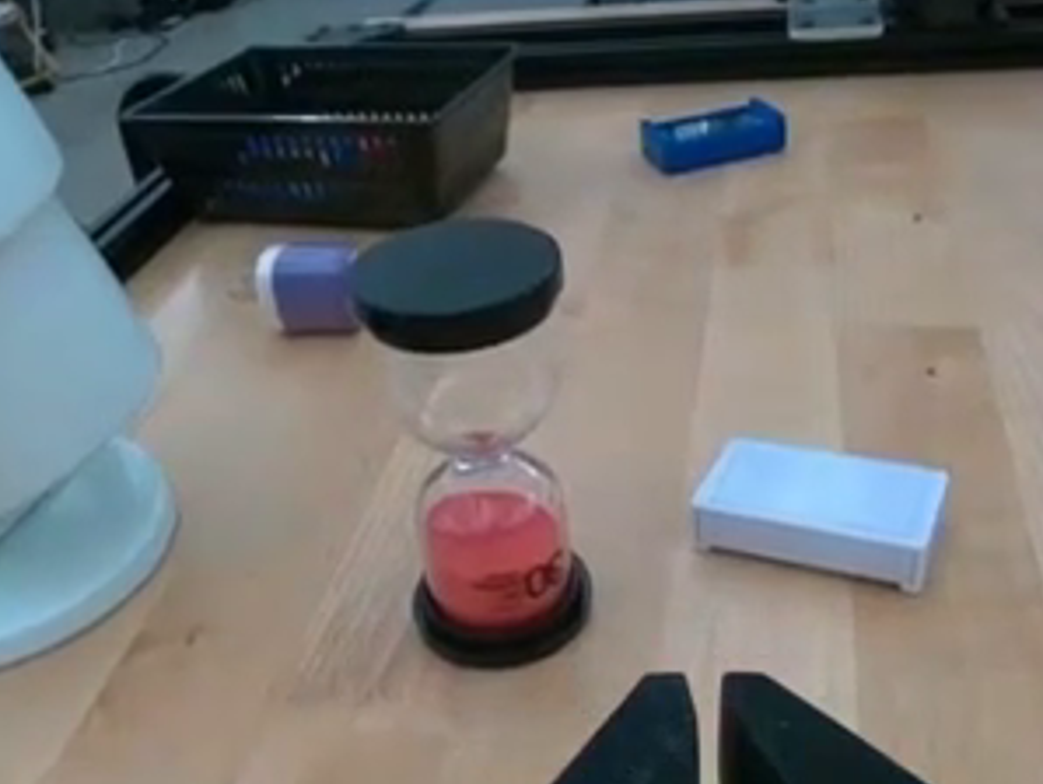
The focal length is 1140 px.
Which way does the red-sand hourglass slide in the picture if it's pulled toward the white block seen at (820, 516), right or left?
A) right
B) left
A) right
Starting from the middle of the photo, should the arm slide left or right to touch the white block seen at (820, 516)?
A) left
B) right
B) right
